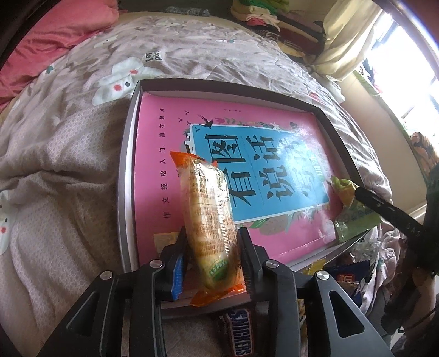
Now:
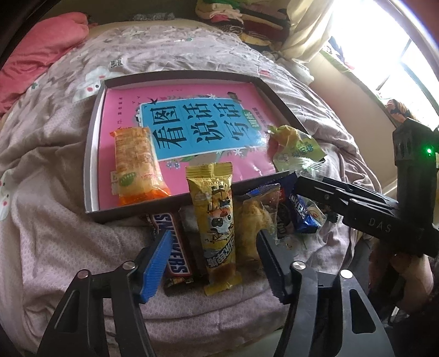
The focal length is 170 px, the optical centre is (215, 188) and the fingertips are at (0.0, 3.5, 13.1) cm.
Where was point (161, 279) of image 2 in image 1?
out of view
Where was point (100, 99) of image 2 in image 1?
[134, 106]
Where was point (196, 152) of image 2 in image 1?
[267, 215]
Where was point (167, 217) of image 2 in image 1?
[244, 314]
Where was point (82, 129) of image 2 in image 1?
[107, 158]
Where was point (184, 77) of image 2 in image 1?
[243, 94]
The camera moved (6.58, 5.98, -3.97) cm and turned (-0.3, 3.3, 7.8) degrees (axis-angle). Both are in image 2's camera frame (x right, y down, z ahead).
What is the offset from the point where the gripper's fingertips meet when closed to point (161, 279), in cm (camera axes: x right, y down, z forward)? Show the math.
In image 1: out of view, so can't triangulate
Depth ≈ 12.8 cm
Right of the camera ≈ -4.8 cm
Down from the camera ≈ 8.1 cm
Offset = (right, down, depth) − fingertips = (-4.8, 8.1, 12.8) − (0.0, 3.5, 13.1) = (-4.8, 4.6, -0.3) cm
Between the fingers? no
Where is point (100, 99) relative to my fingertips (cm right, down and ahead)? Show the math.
In image 1: (134, 106)
Lens distortion: too large to triangulate
Depth ≈ 17.8 cm
Right of the camera ≈ -16.7 cm
Down from the camera ≈ -12.8 cm
Offset = (right, down, depth) − fingertips = (-16.7, -12.8, 17.8) − (0.0, 3.5, 13.1) = (-16.7, -16.3, 4.7) cm
Between the fingers? no
